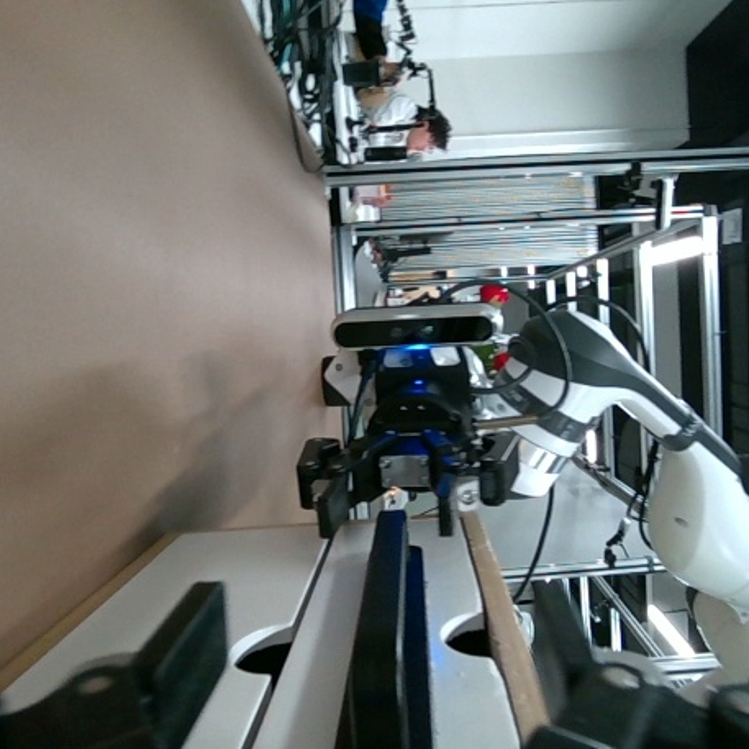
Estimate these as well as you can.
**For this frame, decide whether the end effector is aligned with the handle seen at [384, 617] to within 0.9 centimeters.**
no

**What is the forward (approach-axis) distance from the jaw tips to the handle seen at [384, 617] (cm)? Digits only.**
3.2

